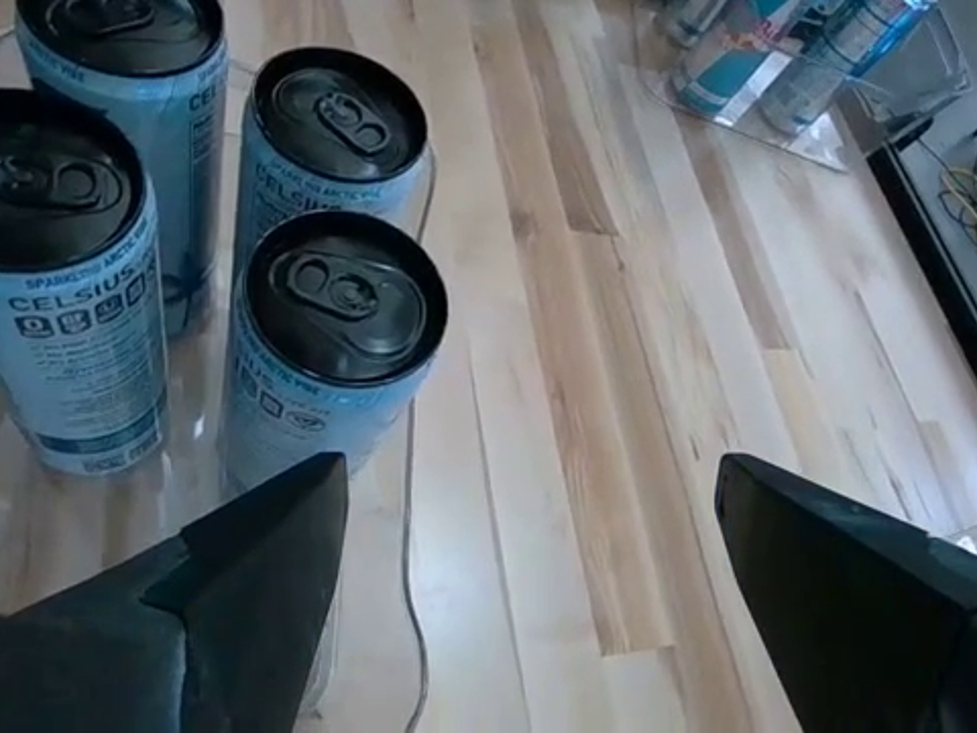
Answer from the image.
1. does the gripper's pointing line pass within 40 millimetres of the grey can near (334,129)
Nope
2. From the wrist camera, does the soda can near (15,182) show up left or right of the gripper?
left
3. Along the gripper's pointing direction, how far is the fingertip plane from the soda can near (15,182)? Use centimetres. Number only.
6.7
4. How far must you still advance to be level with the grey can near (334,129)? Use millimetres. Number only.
117
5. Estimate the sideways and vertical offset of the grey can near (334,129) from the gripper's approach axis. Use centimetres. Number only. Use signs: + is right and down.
(-5.1, -5.4)
